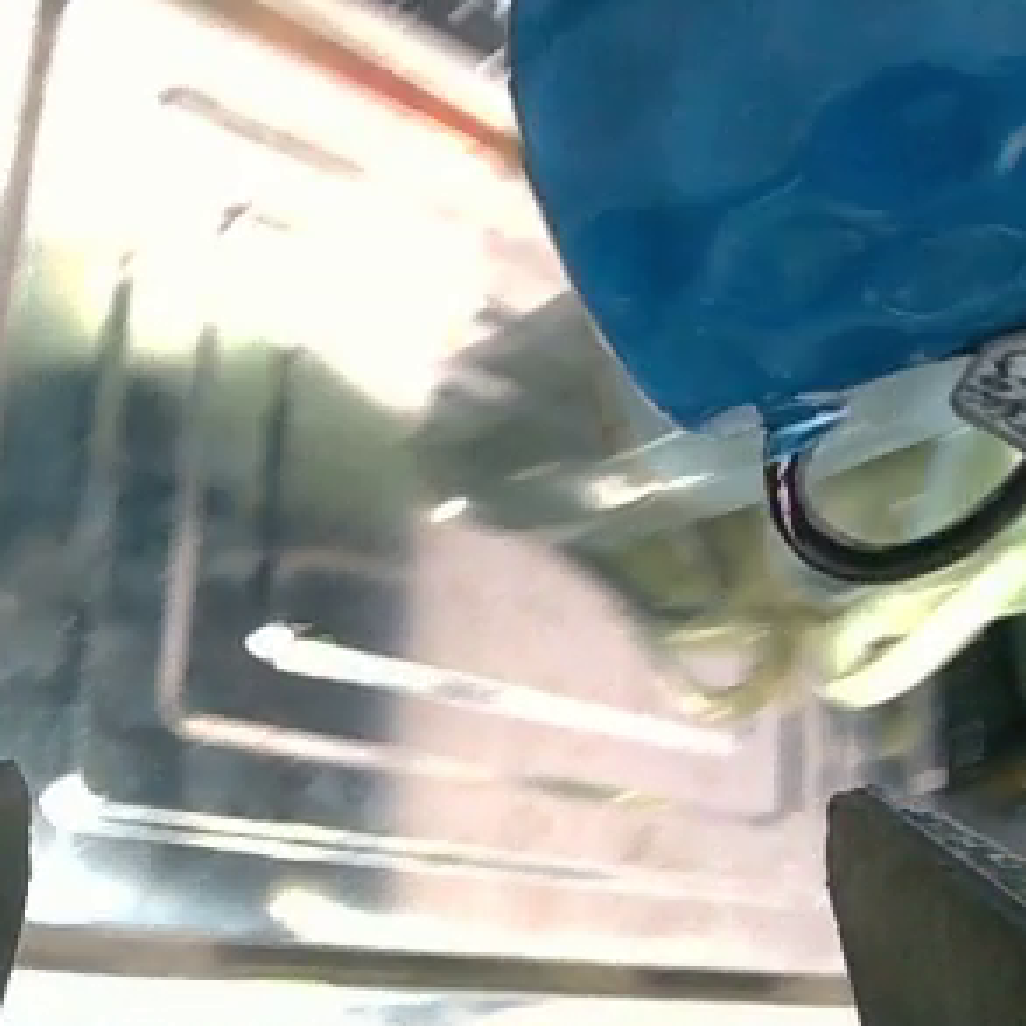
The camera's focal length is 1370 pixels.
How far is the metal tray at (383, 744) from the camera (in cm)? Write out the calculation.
True span ~ 25.8 cm
Edge pixels: (348, 1016), (362, 0)
Apparent span = sqrt((362 - 348)**2 + (1016 - 0)**2) = 1016 px
Depth = focal length * true span / apparent span = 1370 * 25.8 / 1016 = 34.8 cm
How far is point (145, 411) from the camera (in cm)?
31.1
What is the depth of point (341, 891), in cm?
32.5
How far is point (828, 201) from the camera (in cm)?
20.0
